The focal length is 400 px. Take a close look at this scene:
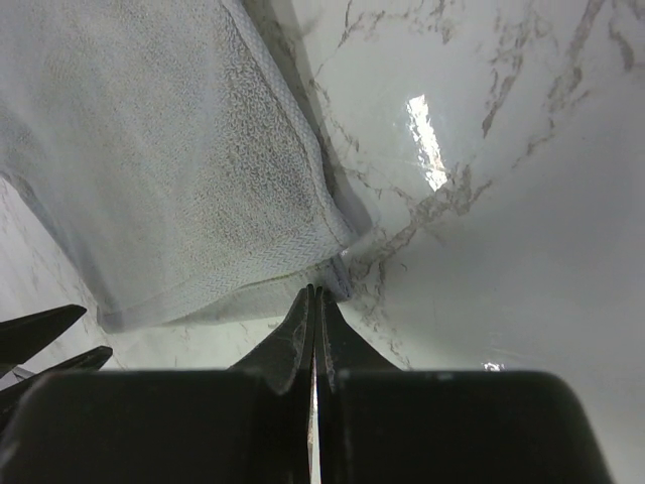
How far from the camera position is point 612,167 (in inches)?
3.40

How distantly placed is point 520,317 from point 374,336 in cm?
5.4

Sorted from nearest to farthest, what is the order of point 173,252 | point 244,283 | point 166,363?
point 244,283
point 173,252
point 166,363

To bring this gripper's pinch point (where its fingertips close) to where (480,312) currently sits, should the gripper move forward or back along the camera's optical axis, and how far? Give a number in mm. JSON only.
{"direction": "back", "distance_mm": 29}

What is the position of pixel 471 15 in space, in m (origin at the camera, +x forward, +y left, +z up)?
(0.090, -0.035, 0.052)

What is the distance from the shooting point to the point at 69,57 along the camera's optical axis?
17.9 centimetres

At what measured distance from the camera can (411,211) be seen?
11.9 centimetres

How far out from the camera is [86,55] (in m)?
0.171

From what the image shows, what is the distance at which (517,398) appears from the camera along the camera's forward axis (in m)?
0.033

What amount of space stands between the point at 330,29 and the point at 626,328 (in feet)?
0.364

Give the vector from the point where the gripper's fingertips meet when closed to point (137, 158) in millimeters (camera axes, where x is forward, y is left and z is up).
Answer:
(33, 83, 60)

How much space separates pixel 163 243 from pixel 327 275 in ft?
0.317

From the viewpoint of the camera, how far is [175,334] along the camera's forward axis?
252mm

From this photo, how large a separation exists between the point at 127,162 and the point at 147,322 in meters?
0.102

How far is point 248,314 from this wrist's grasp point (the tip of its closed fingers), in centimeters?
5.2

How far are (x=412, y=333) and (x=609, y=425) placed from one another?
0.060 m

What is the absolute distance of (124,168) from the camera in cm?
19.2

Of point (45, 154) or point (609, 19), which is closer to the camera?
point (609, 19)

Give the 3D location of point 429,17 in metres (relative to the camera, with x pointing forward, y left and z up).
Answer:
(0.095, -0.027, 0.055)

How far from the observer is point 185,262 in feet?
0.623

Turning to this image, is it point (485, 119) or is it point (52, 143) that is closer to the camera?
point (485, 119)

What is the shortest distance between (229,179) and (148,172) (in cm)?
5.5

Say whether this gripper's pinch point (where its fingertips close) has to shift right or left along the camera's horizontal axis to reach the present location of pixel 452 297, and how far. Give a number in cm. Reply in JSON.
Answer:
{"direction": "right", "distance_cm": 4.3}

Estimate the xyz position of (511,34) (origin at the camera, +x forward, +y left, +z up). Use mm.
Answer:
(87, -43, 47)

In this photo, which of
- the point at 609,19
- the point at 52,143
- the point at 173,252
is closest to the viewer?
the point at 609,19

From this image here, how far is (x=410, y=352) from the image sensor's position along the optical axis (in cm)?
14.2

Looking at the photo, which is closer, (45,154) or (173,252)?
(173,252)
